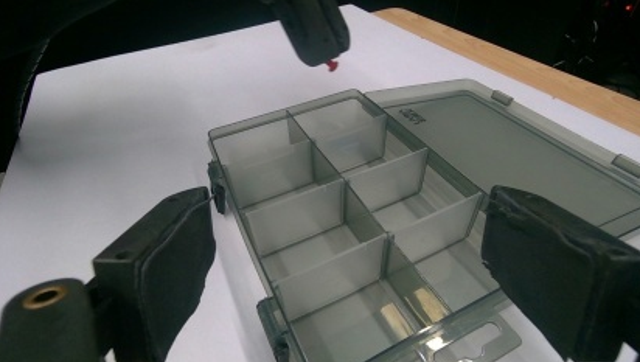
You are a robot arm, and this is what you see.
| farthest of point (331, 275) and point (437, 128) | point (437, 128) |
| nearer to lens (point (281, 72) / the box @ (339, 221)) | box @ (339, 221) |
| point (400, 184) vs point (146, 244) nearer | point (146, 244) |
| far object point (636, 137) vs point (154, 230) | point (636, 137) |
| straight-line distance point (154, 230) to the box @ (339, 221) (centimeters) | 16.7 |
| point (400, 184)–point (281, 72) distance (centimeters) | 25.2 |
